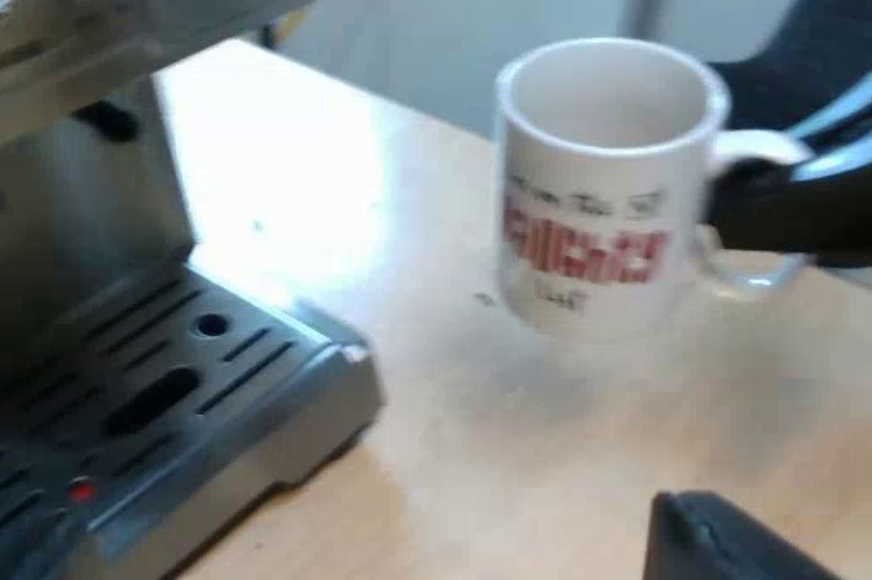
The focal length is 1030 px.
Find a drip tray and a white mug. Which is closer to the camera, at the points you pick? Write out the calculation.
Drip tray: pixel (176, 401), depth: about 47.3 cm
White mug: pixel (589, 162), depth: about 36.3 cm
Comparison: 36.3 < 47.3
Closer to the camera: white mug
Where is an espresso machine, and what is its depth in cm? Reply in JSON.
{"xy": [31, 408], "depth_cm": 46.0}
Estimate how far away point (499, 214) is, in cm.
42.3
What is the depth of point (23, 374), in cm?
47.6
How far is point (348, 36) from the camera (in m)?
1.647
